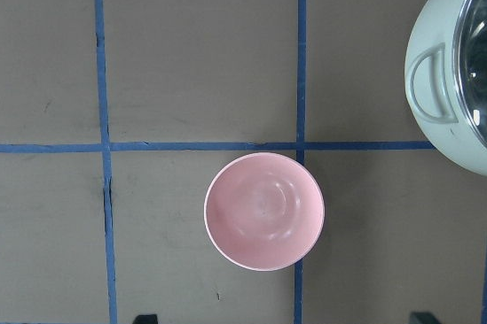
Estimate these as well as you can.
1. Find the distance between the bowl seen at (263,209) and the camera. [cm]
50.4 centimetres.
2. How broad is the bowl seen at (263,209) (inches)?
About 5.3 inches, judging by the image.
